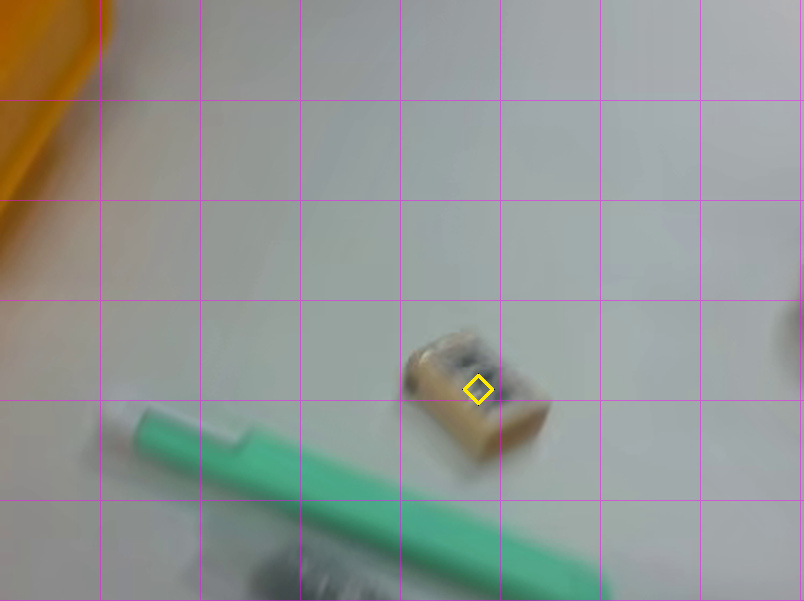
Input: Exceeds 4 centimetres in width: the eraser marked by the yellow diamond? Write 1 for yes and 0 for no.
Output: 0
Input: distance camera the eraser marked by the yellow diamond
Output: 33.0 centimetres.
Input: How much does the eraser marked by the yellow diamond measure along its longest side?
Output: 3.5 centimetres.
